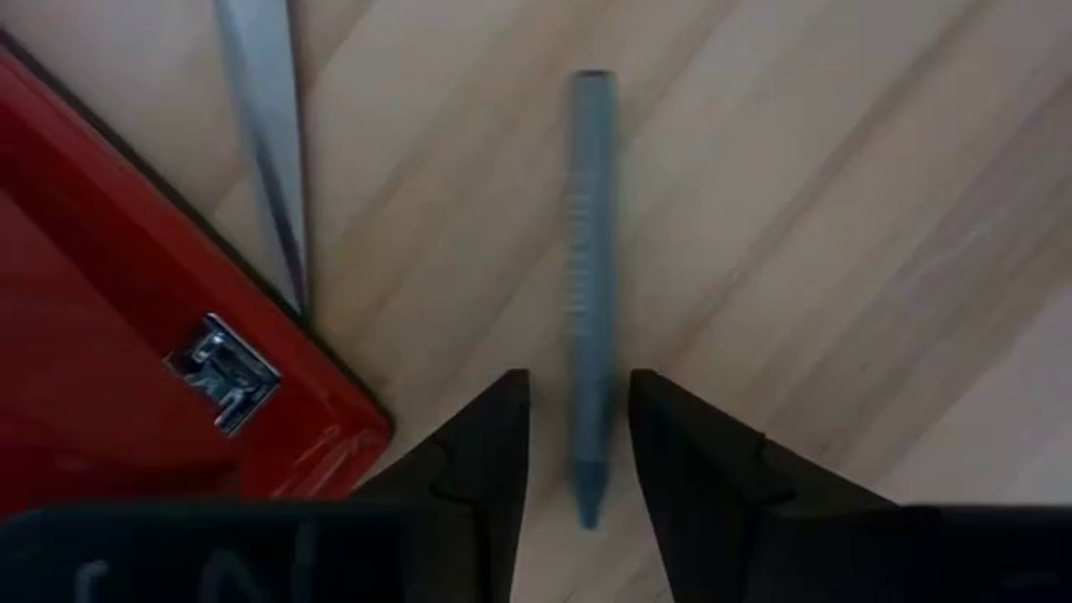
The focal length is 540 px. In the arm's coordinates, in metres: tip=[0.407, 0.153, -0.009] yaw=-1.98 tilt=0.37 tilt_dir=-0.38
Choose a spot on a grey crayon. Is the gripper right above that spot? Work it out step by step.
Grey crayon: pixel (587, 252)
Spot straight below the gripper: (589, 401)
Offset right in the image ≈ -0.001 m
Offset up in the image ≈ 0.029 m
Image right, in the arm's axes = (cos(yaw), sin(yaw)) = (cos(-1.98), sin(-1.98)) = (-0.398, -0.917)
Image up, in the arm's axes = (-sin(yaw), cos(yaw)) = (0.917, -0.398)
Move = offset right · image right + offset up · image up = -0.001 · (-0.398, -0.917) + 0.029 · (0.917, -0.398) = (0.027, -0.011) m
Goal = tip + move = (0.407, 0.153) + (0.027, -0.011) = (0.434, 0.142) m
Length of the move = √(0.027² + (-0.011)²) = 0.029 m
Lined up (within 0.02 m)? 0.029 ≥ 0.02, so no
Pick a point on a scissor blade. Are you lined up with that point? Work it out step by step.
Scissor blade: pixel (270, 134)
Spot straight below the gripper: (589, 401)
Offset right in the image ≈ -0.061 m
Offset up in the image ≈ 0.052 m
Image right, in the arm's axes = (cos(yaw), sin(yaw)) = (cos(-1.98), sin(-1.98)) = (-0.398, -0.917)
Image up, in the arm's axes = (-sin(yaw), cos(yaw)) = (0.917, -0.398)
Move = offset right · image right + offset up · image up = -0.061 · (-0.398, -0.917) + 0.052 · (0.917, -0.398) = (0.072, 0.035) m
Goal = tip + move = (0.407, 0.153) + (0.072, 0.035) = (0.479, 0.188) m
Length of the move = √(0.072² + 0.035²) = 0.080 m
Lined up (within 0.02 m)? 0.080 ≥ 0.02, so no
